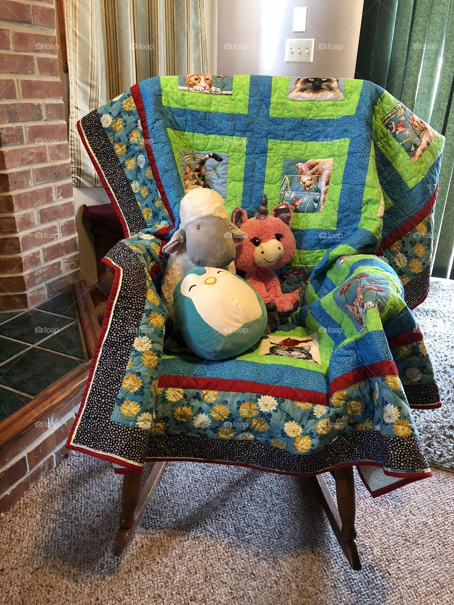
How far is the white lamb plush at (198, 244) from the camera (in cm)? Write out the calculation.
Edges: (218, 192), (170, 316)
Physical span ≈ 35.6 cm
Span in the image = √((218 - 170)² + (316 - 192)²) = 133 px
Focal length ≈ 480 px
Depth = focal length · physical span / span in the image = 480 · 35.6 / 133 = 128.5 cm
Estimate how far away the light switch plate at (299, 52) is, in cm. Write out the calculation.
Edges: (285, 50), (313, 50)
Physical span ≈ 13.6 cm
Span in the image = 313 - 285 = 28 px
Depth = focal length · physical span / span in the image = 480 · 13.6 / 28 = 233.1 cm
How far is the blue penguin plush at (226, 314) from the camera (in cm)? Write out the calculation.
Edges: (173, 314), (267, 314)
Physical span ≈ 22.8 cm
Span in the image = 267 - 173 = 94 px
Depth = focal length · physical span / span in the image = 480 · 22.8 / 94 = 116.4 cm
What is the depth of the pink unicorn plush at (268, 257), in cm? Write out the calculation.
Edges: (265, 195), (278, 312)
Physical span ≈ 34.4 cm
Span in the image = √((278 - 265)² + (312 - 195)²) = 118 px
Depth = focal length · physical span / span in the image = 480 · 34.4 / 118 = 139.9 cm
